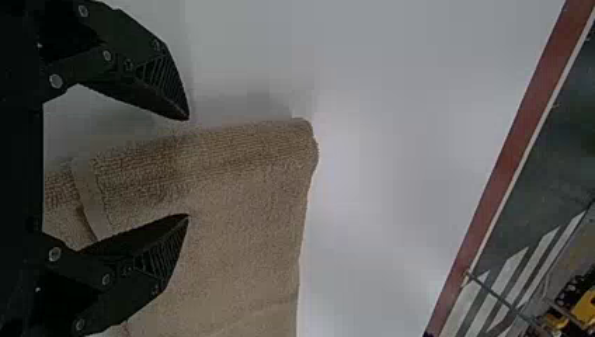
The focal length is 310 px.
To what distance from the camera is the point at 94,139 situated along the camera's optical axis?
0.189 meters

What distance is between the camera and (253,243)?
10.13 inches

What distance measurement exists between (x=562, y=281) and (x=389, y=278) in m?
8.110

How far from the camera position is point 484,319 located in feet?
14.850

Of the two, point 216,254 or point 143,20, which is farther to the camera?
point 216,254

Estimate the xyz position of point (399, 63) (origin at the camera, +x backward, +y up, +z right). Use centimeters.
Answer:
(-28.7, 9.8, 9.6)

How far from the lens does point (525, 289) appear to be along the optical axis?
503.6cm

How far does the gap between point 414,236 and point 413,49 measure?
0.942ft

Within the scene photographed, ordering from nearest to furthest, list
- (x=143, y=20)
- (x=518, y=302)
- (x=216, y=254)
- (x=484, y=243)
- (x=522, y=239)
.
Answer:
1. (x=143, y=20)
2. (x=216, y=254)
3. (x=484, y=243)
4. (x=522, y=239)
5. (x=518, y=302)

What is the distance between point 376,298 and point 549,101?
109.33 inches

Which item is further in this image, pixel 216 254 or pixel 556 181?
pixel 556 181

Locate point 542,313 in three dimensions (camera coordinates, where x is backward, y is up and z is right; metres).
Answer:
(-6.512, -3.174, 5.291)

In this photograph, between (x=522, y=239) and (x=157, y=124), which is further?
(x=522, y=239)

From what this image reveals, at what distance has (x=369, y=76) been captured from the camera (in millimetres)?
275

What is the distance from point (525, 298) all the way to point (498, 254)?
2750 mm

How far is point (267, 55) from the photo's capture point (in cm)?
21.9

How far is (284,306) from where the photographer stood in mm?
323

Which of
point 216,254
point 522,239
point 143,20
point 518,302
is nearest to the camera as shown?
point 143,20

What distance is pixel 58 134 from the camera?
0.583ft

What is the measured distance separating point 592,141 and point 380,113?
463.6cm

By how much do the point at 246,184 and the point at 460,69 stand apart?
27.7 centimetres

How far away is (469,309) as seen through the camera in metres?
3.898

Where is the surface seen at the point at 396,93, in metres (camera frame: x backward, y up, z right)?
(-0.302, 0.073, 0.098)
